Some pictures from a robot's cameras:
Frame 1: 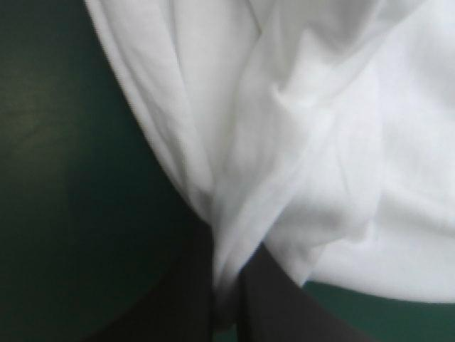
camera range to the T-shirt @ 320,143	4.3 inches
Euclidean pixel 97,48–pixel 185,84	1.0 inches
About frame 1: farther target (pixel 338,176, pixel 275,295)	Pixel 338,176
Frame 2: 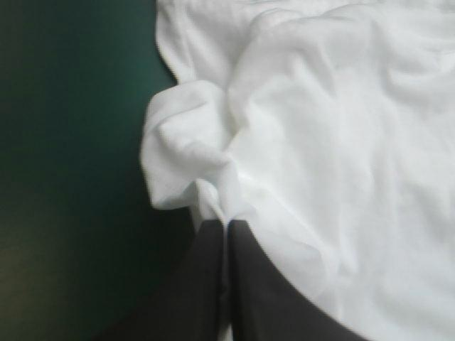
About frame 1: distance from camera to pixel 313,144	4.3 inches
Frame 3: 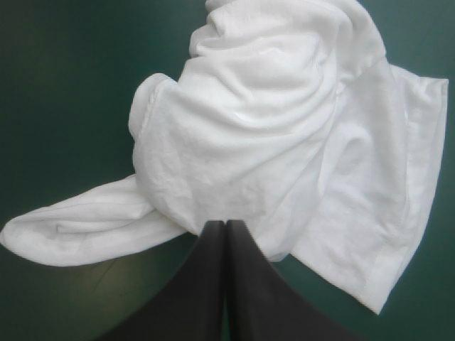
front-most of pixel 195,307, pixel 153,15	Pixel 195,307
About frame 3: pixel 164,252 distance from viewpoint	10.5 inches
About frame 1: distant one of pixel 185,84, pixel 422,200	Pixel 422,200
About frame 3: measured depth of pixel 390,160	10.3 inches
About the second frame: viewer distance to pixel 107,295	7.7 inches
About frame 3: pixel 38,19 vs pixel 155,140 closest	Pixel 155,140
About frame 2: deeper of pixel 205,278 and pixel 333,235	Pixel 333,235
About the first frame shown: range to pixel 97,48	3.8 inches
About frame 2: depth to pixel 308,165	8.3 inches
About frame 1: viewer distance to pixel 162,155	4.1 inches
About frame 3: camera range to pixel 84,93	11.0 inches
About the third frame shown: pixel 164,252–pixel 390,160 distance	7.2 inches
